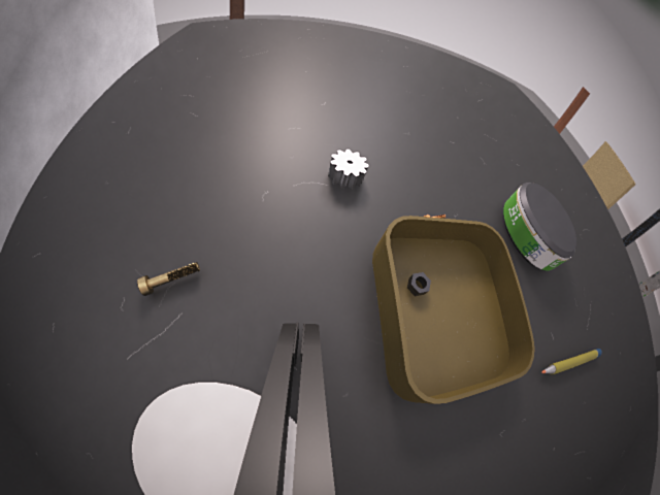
For the fingers to line up with the bolt located at x=168, y=277, the hand should shift 7.8 cm left.
Along the gripper's own axes, the coaster located at x=199, y=440 is offset from the fingertips by 5.3 cm left, 3.8 cm down and 5.2 cm back.
For alignment with the tray located at x=455, y=312, the direction of travel is right.
For the TCP to aim directly at the pen located at x=572, y=362, the required in-plane correction is 22.3 cm right and 5.6 cm down.
